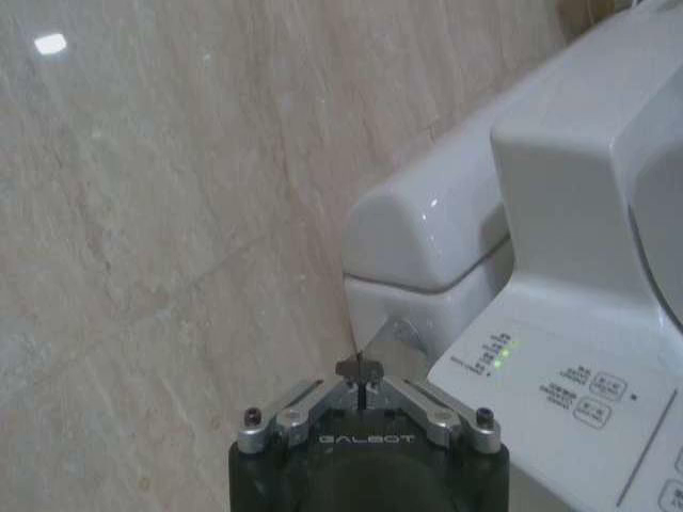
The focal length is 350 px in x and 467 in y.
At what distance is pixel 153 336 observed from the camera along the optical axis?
27.5 cm

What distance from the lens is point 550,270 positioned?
0.230m

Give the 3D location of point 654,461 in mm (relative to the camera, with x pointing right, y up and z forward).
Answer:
(134, -62, 148)

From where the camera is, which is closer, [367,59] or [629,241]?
[629,241]

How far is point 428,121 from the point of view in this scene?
16.38 inches

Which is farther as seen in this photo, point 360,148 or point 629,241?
point 360,148

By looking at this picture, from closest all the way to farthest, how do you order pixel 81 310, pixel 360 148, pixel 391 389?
pixel 391 389, pixel 81 310, pixel 360 148

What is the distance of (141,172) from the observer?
0.893 ft

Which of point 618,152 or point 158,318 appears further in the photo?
point 158,318

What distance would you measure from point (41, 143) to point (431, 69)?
0.383 meters

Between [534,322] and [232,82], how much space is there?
0.283 m

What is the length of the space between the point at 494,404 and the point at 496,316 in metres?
0.060

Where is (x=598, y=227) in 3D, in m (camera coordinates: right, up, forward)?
(0.147, 0.018, 0.198)

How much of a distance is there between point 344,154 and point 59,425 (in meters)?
0.292

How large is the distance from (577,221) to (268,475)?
20.3 centimetres

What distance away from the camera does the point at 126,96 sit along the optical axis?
10.49 inches

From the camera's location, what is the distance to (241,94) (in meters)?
0.310

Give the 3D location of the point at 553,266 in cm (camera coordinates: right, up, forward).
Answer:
(13.8, 0.1, 22.8)

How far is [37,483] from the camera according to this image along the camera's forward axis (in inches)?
9.48

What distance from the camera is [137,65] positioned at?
0.270 meters

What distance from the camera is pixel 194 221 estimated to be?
0.955ft

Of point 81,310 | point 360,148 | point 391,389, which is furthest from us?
point 360,148

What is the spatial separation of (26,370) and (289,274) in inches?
7.78
